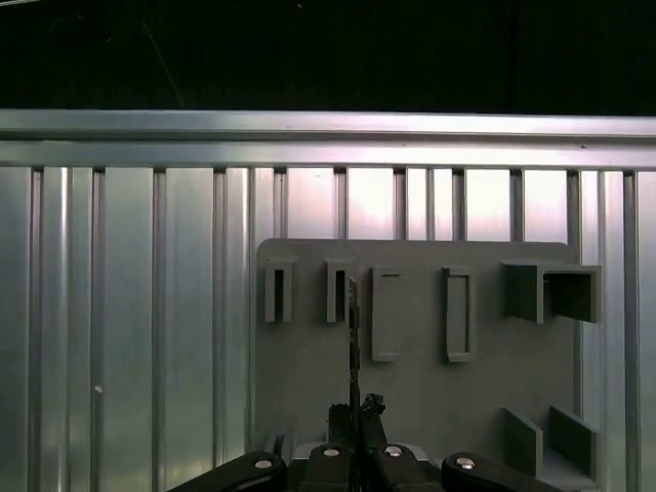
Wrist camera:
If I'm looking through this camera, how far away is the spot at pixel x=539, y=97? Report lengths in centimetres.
around 109.0 cm
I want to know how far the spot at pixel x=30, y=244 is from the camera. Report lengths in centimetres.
around 26.1 cm
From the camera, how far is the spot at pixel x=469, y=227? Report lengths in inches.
around 10.7 in
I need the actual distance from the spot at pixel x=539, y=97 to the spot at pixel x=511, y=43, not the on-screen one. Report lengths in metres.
around 0.164 m
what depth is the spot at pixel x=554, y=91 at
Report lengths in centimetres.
around 109.3 cm
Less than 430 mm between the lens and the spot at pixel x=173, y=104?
no
